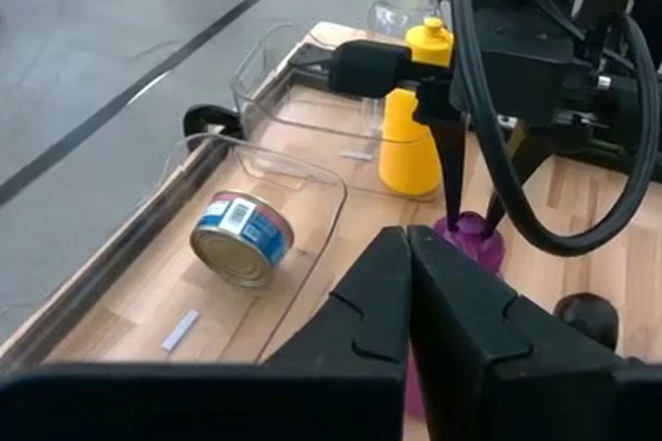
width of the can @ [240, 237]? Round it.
approx. 8 cm
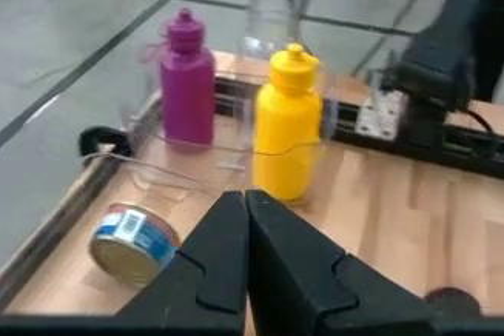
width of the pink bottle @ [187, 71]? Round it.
approx. 7 cm
